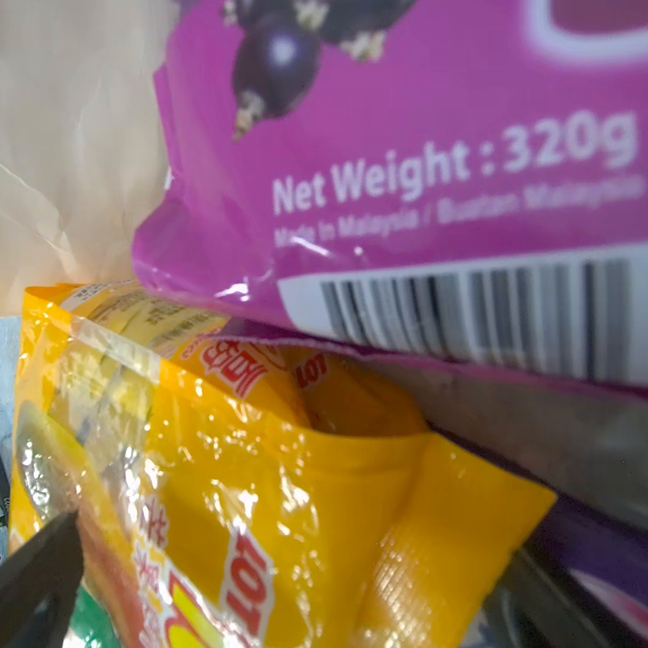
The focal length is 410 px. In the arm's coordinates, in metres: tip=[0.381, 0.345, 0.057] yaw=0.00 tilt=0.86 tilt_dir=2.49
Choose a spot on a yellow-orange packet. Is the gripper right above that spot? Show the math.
Yellow-orange packet: at (262, 475)
Spot straight below the gripper: (287, 537)
Gap right in the picture: about 0.013 m (measured parallel to the ground, though from here the point appears left of the landing spot)
Gap up in the picture: about 0.022 m
Picture right, in the arm's axes = (cos(yaw), sin(yaw)) = (cos(0.00), sin(0.00)) = (1.000, 0.000)
Picture up, in the arm's axes = (-sin(yaw), cos(yaw)) = (0.000, 1.000)
Move = gap right * picture right + gap up * picture up = 0.013 * (1.000, 0.000) + 0.022 * (0.000, 1.000) = (0.013, 0.022) m
Goal = tip + move = (0.381, 0.345) + (0.013, 0.022) = (0.394, 0.367) m
Length of the move = sqrt(0.013^2 + 0.022^2) = 0.026 m
Lined up (within 0.02 m)? 0.026 >= 0.02, so no
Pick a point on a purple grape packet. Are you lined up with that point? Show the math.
Purple grape packet: at (486, 156)
Spot straight below the gripper: (287, 537)
Gap right in the picture: about 0.050 m
Gap up in the picture: about 0.065 m
Picture right, in the arm's axes = (cos(yaw), sin(yaw)) = (cos(0.00), sin(0.00)) = (1.000, 0.000)
Picture up, in the arm's axes = (-sin(yaw), cos(yaw)) = (0.000, 1.000)
Move = gap right * picture right + gap up * picture up = 0.050 * (1.000, 0.000) + 0.065 * (0.000, 1.000) = (0.050, 0.065) m
Goal = tip + move = (0.381, 0.345) + (0.050, 0.065) = (0.431, 0.410) m
Length of the move = sqrt(0.050^2 + 0.065^2) = 0.082 m
Lined up (within 0.02 m)? 0.082 >= 0.02, so no
